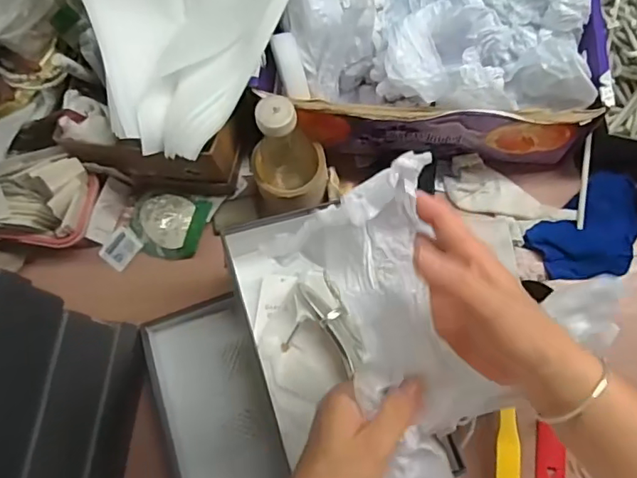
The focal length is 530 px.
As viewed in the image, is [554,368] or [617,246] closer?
[554,368]

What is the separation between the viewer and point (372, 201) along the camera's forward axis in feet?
1.10

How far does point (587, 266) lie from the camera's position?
0.62 metres

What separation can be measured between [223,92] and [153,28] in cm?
12.3

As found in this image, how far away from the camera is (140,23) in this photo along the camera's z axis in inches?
24.34

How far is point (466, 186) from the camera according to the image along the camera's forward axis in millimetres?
676

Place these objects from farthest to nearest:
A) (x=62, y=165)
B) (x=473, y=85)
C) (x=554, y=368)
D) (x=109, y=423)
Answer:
1. (x=62, y=165)
2. (x=109, y=423)
3. (x=473, y=85)
4. (x=554, y=368)

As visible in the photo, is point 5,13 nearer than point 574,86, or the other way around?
point 574,86

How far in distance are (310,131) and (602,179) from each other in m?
0.38

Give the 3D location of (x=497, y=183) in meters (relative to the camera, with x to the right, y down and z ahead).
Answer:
(0.236, -0.073, 0.669)

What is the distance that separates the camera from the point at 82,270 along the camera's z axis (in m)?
0.70

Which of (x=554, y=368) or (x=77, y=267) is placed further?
(x=77, y=267)

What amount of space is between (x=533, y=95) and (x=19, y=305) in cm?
55.1

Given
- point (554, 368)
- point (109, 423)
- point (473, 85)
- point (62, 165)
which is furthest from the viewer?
point (62, 165)

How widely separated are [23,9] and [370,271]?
0.53 m

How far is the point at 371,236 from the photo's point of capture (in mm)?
352

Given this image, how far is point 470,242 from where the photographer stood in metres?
0.34

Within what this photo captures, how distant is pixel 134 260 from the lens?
2.284ft

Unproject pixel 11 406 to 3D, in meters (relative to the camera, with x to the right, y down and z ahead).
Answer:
(-0.225, 0.123, 0.431)

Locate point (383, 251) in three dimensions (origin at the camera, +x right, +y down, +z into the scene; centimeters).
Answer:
(4.5, 0.8, 35.1)

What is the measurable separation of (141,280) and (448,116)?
42.0 cm

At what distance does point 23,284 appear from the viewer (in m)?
0.43

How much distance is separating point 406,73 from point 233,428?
437 mm
